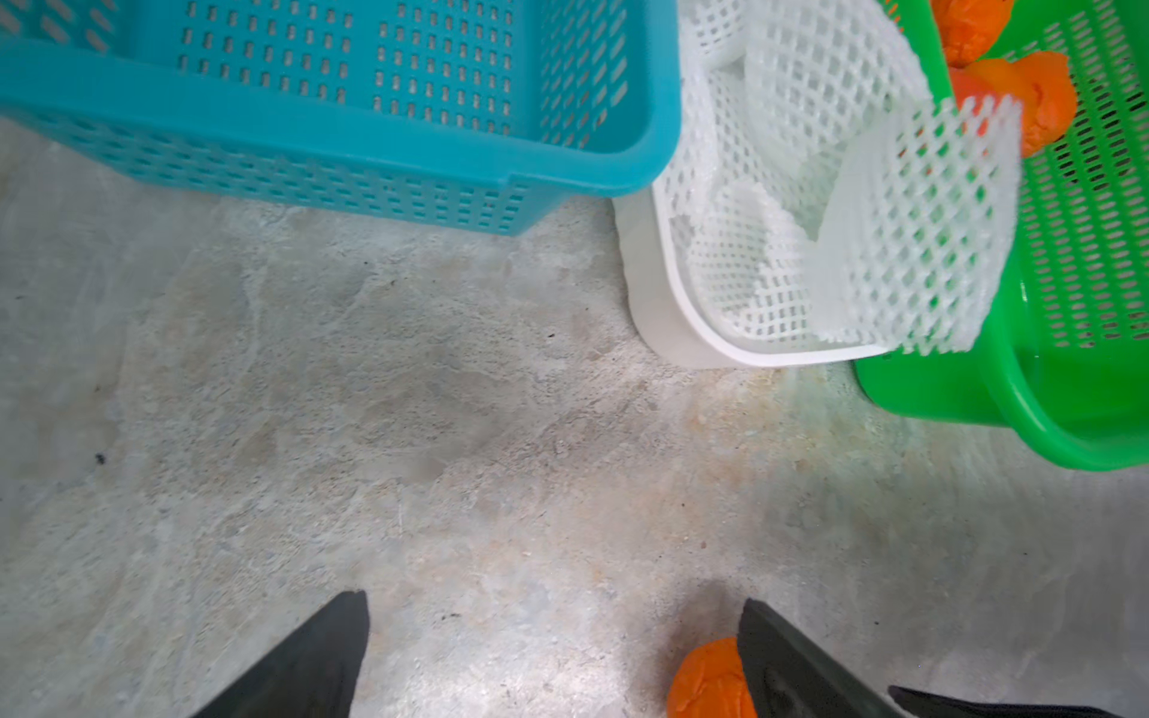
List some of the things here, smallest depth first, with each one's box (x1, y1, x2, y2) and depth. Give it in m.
1. white foam net: [807, 99, 1020, 354]; 0.169 m
2. white foam net: [745, 0, 931, 205]; 0.192 m
3. white plastic basket: [613, 183, 887, 369]; 0.197 m
4. white foam net: [686, 181, 810, 348]; 0.197 m
5. blue plastic basket: [0, 0, 680, 234]; 0.234 m

